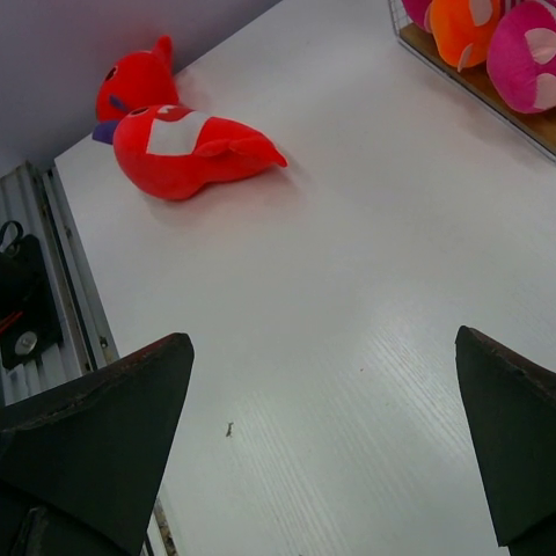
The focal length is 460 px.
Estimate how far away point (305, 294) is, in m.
0.431
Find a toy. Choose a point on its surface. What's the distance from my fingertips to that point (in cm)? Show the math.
Where the fingertips would meet: pixel (322, 340), depth: about 14.9 cm
Toy: pixel (172, 150), depth: about 48.6 cm
Forward = object depth - fingertip depth = 48.6 - 14.9 = 33.7 cm
Right of the fingertips: about -17.2 cm
Down from the fingertips: about -15.9 cm
Straight-line distance = sqrt(forward^2 + right^2 + down^2) = sqrt(33.7^2 + (-17.2)^2 + (-15.9)^2) = 41.0 cm
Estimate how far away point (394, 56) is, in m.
0.573
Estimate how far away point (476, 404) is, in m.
0.125
